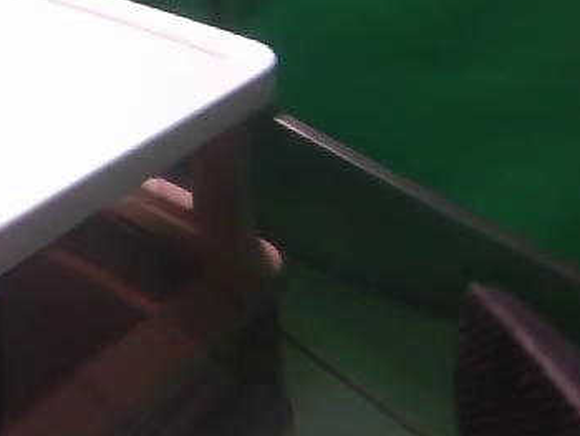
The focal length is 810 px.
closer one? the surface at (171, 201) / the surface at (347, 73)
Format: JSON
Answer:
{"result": "surface at (171, 201)"}
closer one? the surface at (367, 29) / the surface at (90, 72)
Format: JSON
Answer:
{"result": "surface at (90, 72)"}
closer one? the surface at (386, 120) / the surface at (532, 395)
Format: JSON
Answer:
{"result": "surface at (532, 395)"}
